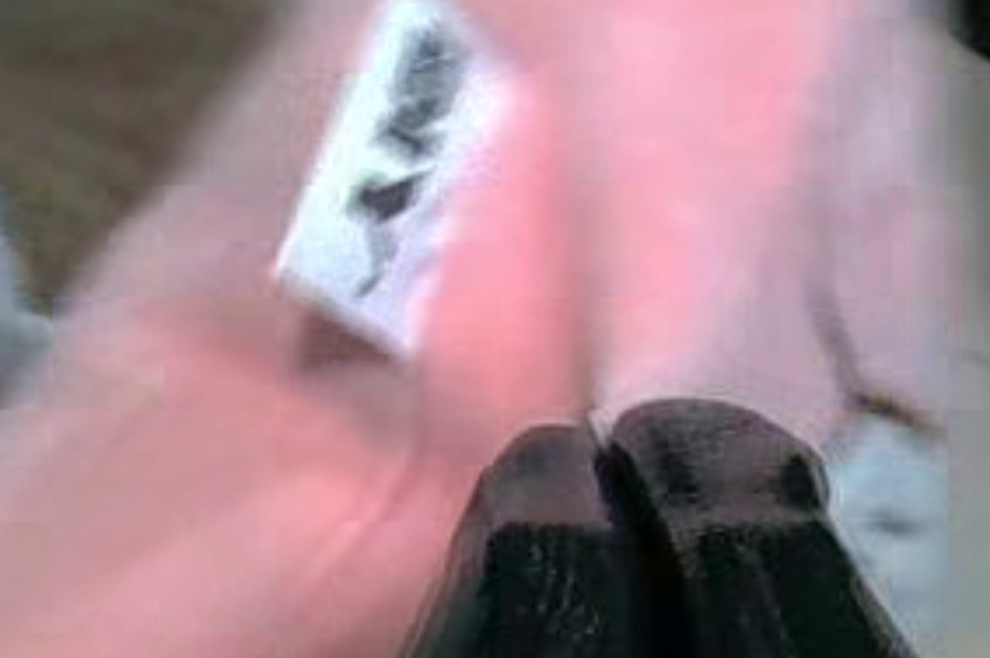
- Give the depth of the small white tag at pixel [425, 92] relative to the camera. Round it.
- ~0.14 m
